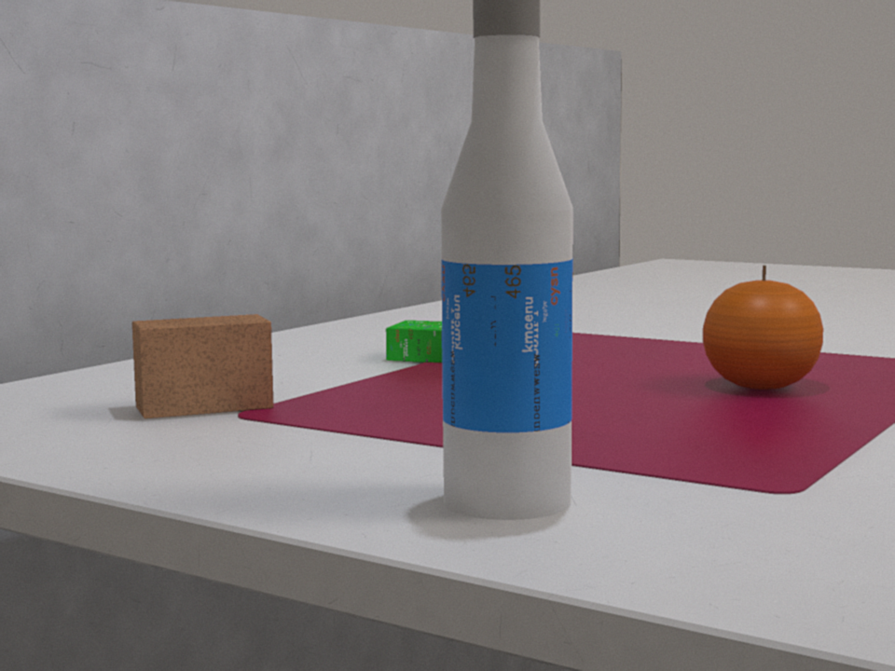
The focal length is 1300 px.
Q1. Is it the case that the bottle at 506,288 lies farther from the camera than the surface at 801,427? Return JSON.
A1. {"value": false}

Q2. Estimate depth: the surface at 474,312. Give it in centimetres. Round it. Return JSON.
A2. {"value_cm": 58}

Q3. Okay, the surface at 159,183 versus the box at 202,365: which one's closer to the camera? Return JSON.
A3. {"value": "box at 202,365"}

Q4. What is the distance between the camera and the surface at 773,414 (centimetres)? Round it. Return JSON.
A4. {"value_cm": 80}

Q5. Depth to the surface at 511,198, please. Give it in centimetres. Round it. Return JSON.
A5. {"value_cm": 57}

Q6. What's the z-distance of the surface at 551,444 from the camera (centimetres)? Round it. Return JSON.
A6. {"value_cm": 59}

